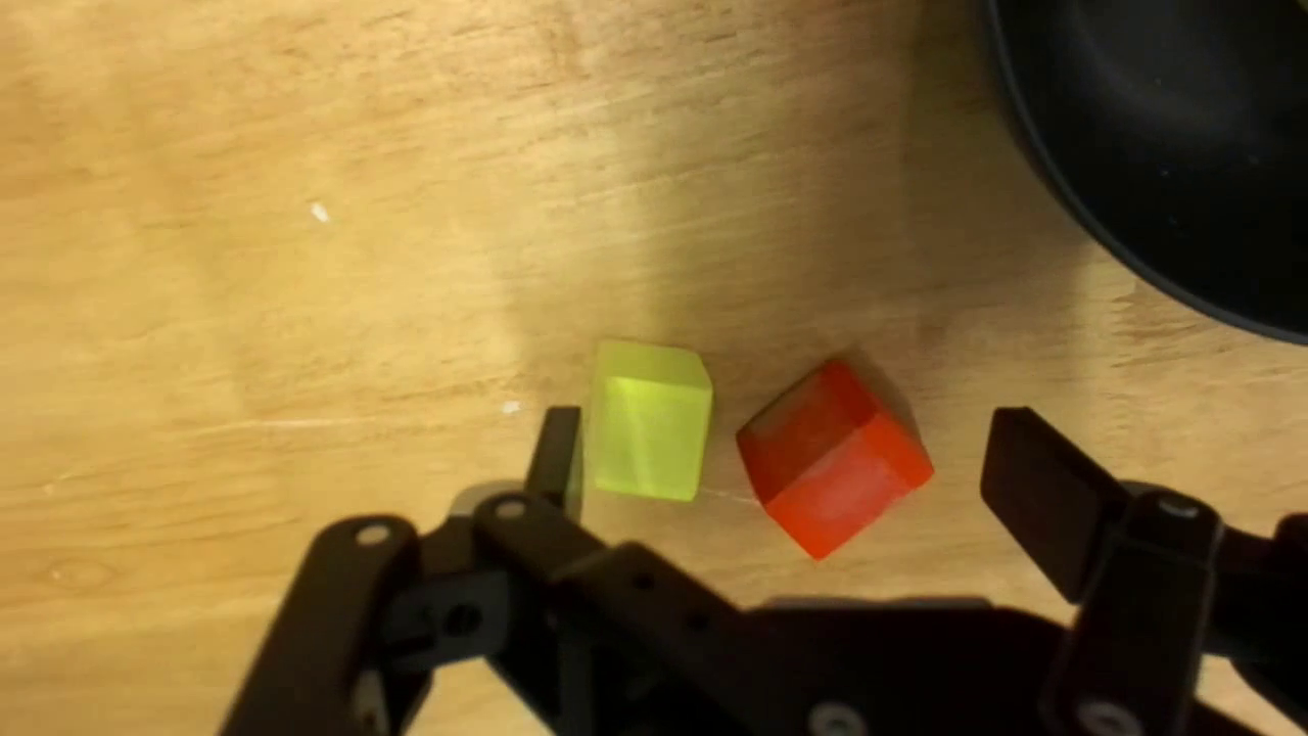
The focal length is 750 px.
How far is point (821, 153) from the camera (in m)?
0.194
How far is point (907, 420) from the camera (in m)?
0.219
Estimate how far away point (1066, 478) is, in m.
0.131
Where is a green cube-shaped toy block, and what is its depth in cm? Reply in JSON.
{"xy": [651, 395], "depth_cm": 19.0}
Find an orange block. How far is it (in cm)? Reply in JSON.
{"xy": [838, 461], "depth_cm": 19.0}
